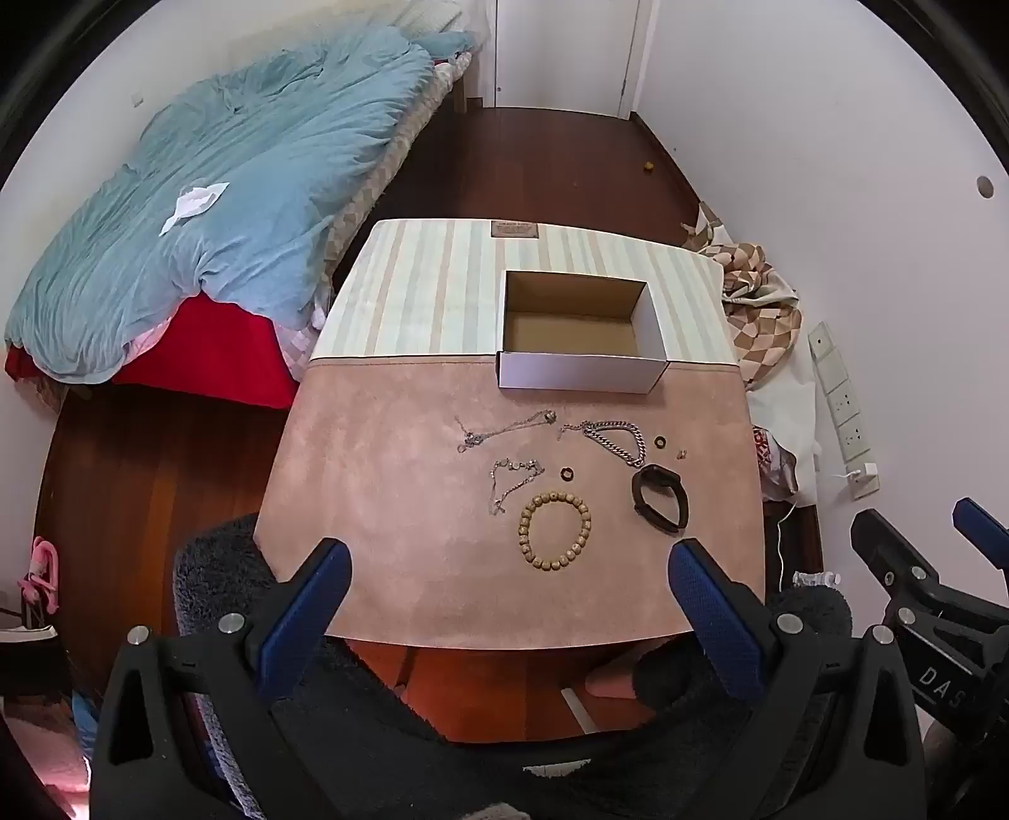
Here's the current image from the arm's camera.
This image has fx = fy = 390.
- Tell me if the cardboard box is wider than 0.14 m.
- Yes
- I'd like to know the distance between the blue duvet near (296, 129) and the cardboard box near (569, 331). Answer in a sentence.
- The vector from the blue duvet near (296, 129) to the cardboard box near (569, 331) has a length of 0.729 m.
